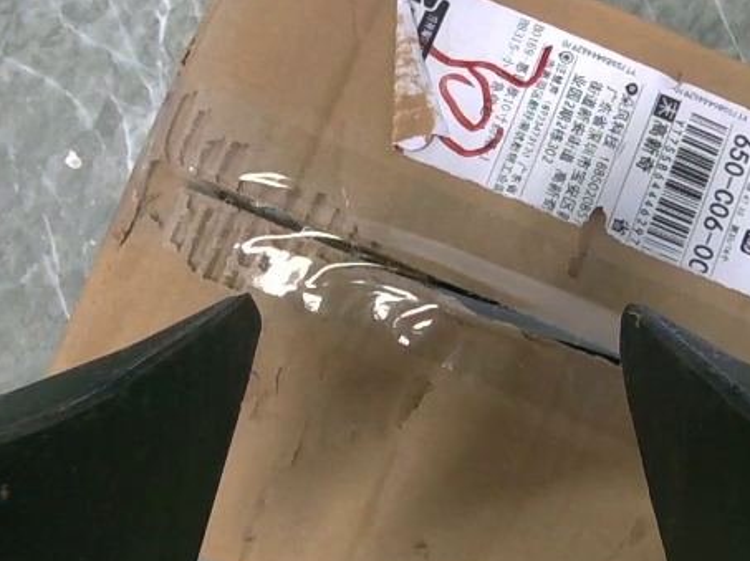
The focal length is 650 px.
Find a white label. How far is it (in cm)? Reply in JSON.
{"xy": [605, 149], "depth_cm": 18.1}
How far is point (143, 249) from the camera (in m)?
0.174
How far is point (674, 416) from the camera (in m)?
0.111
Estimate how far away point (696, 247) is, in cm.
17.9
